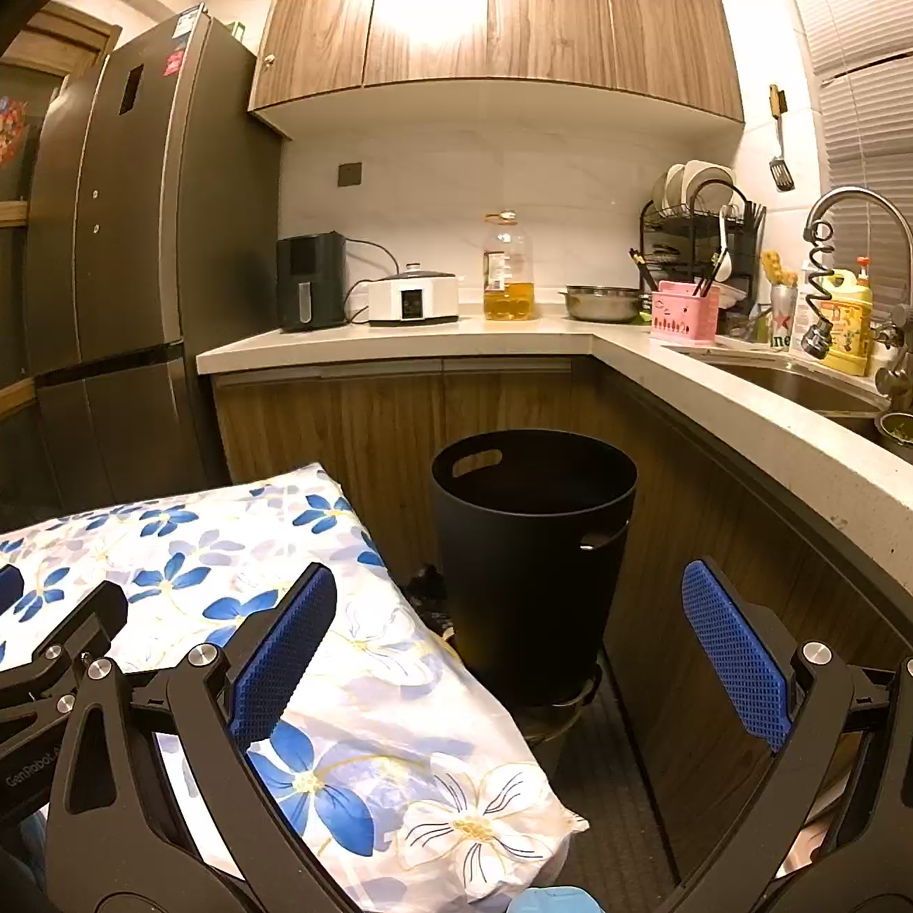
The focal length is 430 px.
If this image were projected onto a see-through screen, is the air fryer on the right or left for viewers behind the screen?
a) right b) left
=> a
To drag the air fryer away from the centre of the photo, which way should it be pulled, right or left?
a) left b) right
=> a
